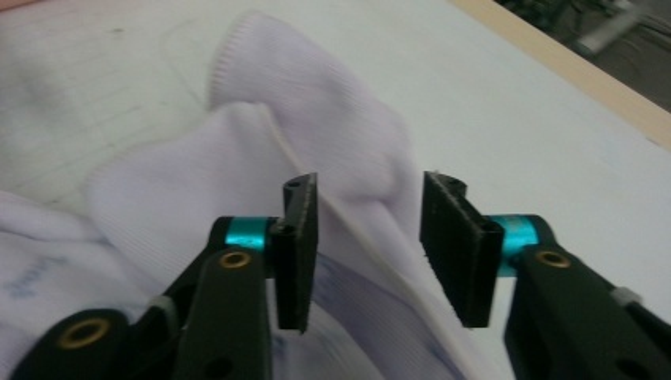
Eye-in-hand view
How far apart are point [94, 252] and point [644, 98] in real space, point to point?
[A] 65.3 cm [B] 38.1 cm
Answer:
B
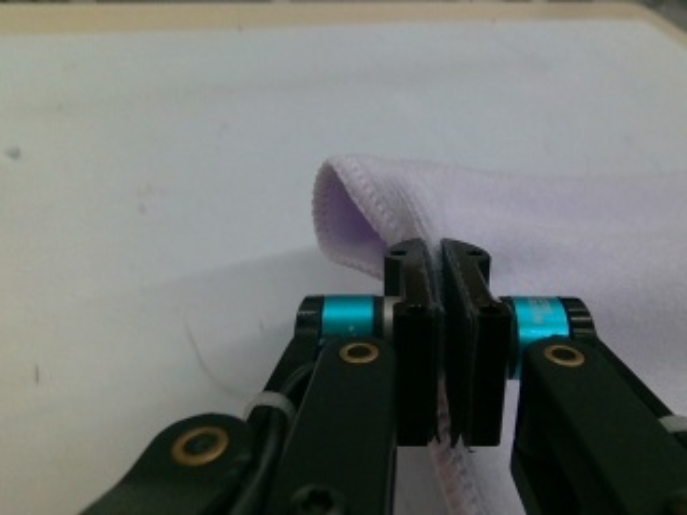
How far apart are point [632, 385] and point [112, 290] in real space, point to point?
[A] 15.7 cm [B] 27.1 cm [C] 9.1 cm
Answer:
A
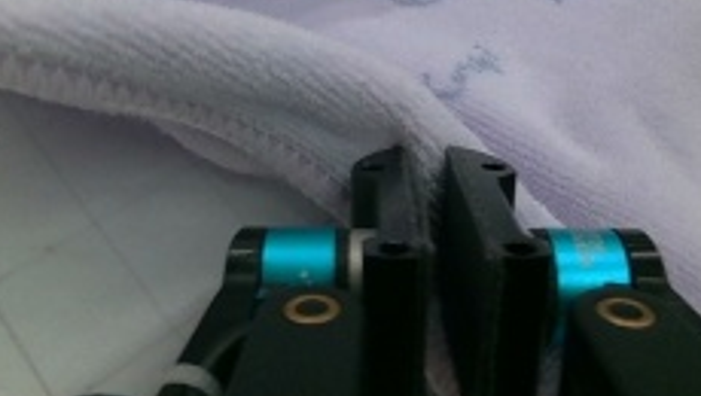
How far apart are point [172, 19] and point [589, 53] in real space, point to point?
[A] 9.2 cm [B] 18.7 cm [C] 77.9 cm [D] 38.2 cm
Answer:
A
